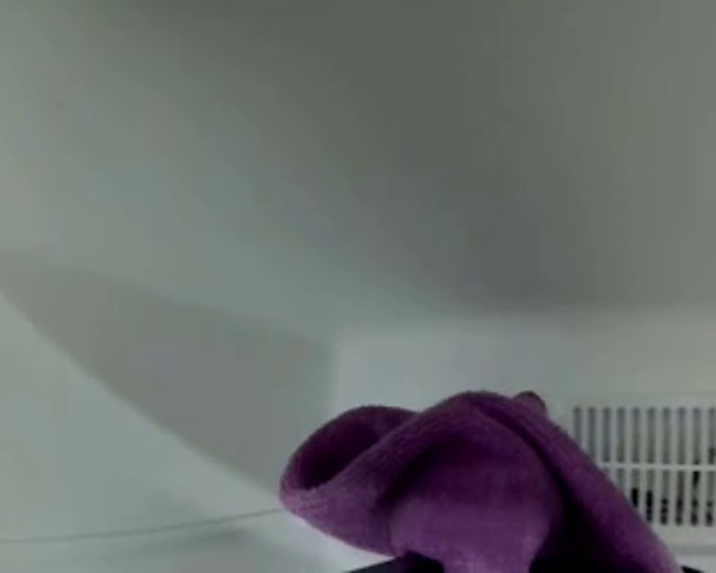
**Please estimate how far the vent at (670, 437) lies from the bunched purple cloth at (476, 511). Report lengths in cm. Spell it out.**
Eight centimetres.

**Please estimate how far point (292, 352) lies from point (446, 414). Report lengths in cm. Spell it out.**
Ten centimetres.

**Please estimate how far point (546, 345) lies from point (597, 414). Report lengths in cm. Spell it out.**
Three centimetres.

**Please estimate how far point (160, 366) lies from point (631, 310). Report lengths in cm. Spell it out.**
Eighteen centimetres.

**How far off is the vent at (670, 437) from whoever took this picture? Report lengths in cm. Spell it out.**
Eight centimetres.

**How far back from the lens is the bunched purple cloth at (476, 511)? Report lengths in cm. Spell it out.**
Seven centimetres.

